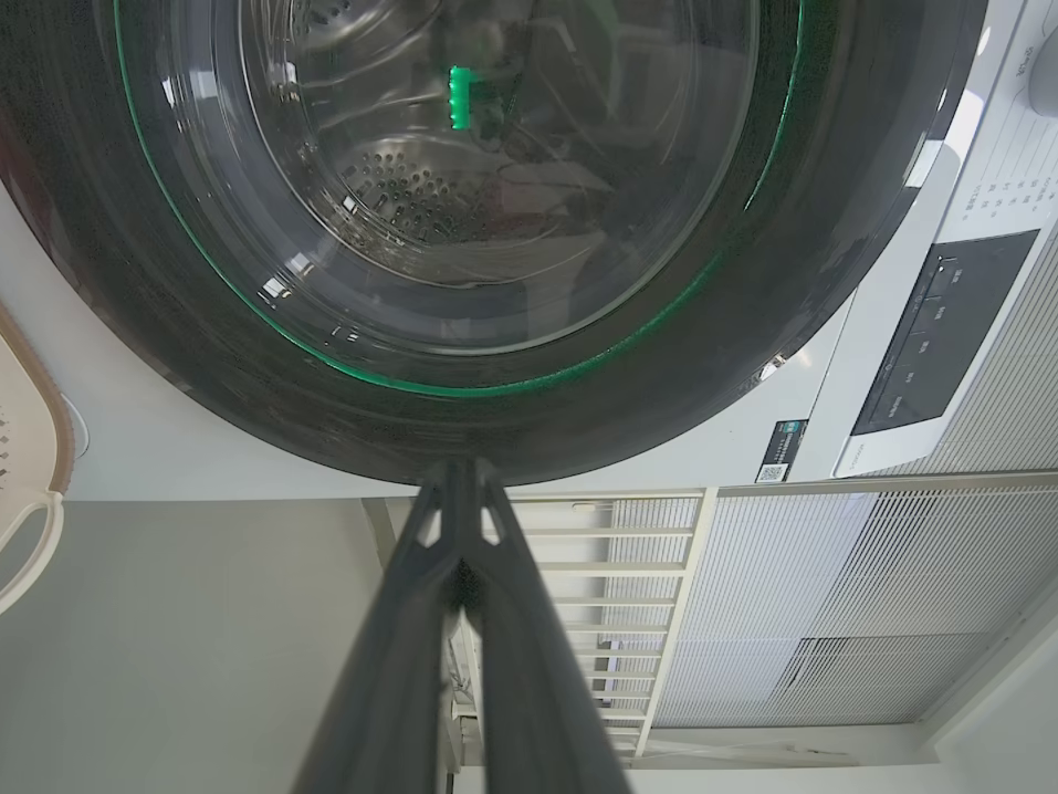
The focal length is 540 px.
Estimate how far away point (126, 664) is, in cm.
65.5
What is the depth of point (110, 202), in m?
0.295
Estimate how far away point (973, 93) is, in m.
0.275
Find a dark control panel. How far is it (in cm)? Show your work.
Position in the image: (945, 332)
Edges: (890, 429), (987, 237)
Size in pixels = √((987 - 890)² + (429 - 237)²) = 215 px
Actual size ≈ 15.6 cm
Depth = focal length · actual size / size in pixels = 540 · 15.6 / 215 = 39.2 cm
